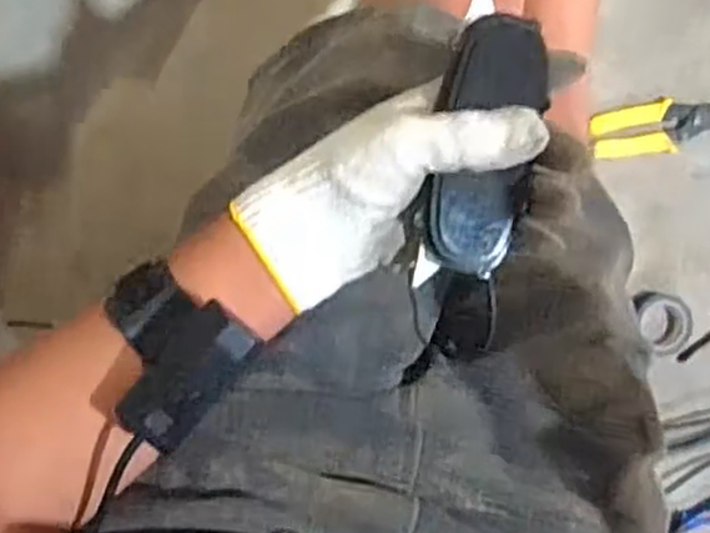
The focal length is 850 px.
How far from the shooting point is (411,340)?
0.486 m

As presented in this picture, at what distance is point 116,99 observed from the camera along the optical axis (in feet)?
2.525

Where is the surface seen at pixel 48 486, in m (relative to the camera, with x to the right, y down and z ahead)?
(-0.146, 0.105, 0.399)

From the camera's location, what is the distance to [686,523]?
901 millimetres

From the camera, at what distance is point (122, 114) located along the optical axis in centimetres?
77.0

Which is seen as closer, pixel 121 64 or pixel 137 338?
pixel 137 338

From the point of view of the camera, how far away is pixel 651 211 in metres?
0.864

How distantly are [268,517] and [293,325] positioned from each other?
9.8 cm

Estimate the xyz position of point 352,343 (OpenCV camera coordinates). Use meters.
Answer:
(-0.001, 0.042, 0.457)

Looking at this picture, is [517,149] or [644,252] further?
[644,252]

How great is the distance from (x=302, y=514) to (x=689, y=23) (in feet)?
2.207

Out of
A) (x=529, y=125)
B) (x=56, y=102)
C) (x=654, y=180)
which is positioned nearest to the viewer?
(x=529, y=125)

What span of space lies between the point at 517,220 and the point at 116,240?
436 mm

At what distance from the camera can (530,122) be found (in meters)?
0.395

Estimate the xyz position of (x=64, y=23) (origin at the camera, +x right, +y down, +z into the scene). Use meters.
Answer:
(-0.260, -0.217, 0.762)

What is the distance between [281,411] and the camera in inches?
16.60

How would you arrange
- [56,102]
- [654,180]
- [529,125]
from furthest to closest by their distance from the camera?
1. [654,180]
2. [56,102]
3. [529,125]

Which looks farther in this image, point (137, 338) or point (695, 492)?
point (695, 492)

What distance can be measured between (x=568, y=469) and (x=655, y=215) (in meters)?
0.475

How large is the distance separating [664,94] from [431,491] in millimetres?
581

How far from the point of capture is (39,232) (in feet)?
2.423

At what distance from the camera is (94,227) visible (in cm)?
75.3

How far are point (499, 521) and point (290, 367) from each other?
134 mm
